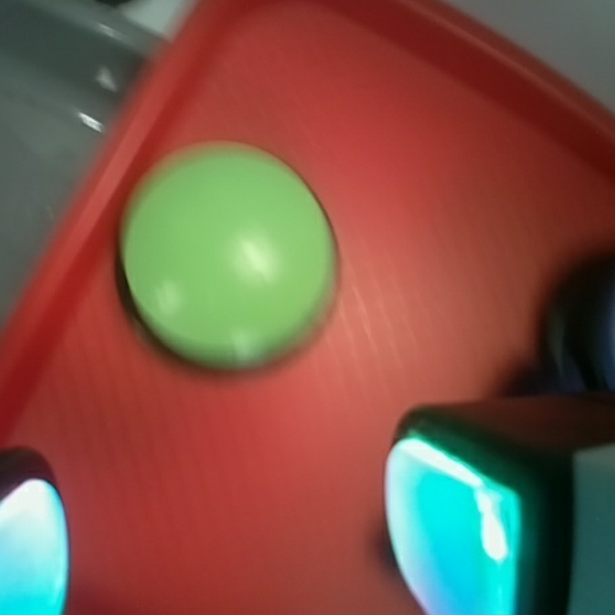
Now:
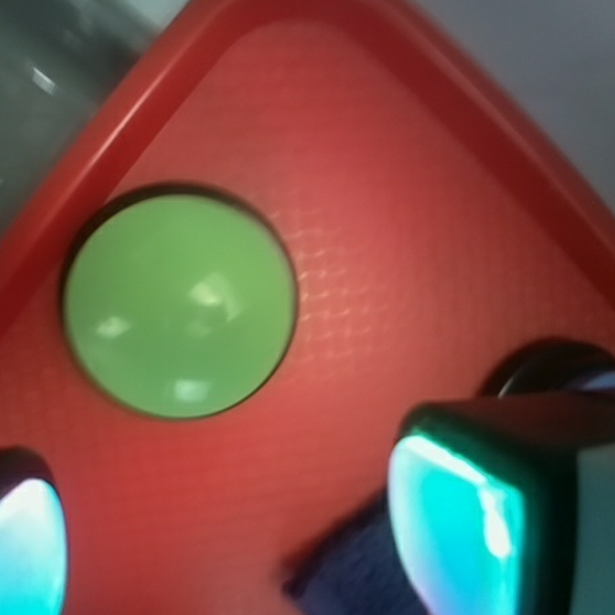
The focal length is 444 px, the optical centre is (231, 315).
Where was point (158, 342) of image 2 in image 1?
[214, 293]
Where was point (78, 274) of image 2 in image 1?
[134, 248]
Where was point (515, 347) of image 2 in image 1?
[558, 263]
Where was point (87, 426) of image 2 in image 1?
[163, 408]
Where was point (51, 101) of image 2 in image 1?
[90, 135]
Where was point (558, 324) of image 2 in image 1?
[594, 234]
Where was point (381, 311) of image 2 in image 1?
[416, 252]
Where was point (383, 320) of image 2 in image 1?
[421, 260]
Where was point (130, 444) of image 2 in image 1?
[205, 419]
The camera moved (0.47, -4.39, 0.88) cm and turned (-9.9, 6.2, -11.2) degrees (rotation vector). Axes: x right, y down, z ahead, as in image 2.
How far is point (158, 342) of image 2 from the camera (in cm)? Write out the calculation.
In image 1: (214, 293)
Lens distortion: small
With the camera's turn undone = (214, 293) rotated by (9.9, -6.2, 11.2) degrees = (177, 207)
Shift in y = 207 - 342 = -135 px
Pixels from centre = 207 - 315 = -108 px
Depth = (focal length * move down - pixels from centre * move ahead) / shift = (444 * (-4.39) - (-108) * 0.88) / (-135) = (-1949.16 - (-95.04)) / (-135) = -1854.12 / (-135) = 13.7 cm
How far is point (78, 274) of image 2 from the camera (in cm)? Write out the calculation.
In image 1: (134, 248)
Lens distortion: small
With the camera's turn undone = (134, 248) rotated by (9.9, -6.2, 11.2) degrees = (101, 139)
Shift in y = 139 - 274 = -135 px
Pixels from centre = 139 - 315 = -176 px
Depth = (focal length * move down - pixels from centre * move ahead) / shift = (444 * (-4.39) - (-176) * 0.88) / (-135) = (-1949.16 - (-154.88)) / (-135) = -1794.28 / (-135) = 13.3 cm
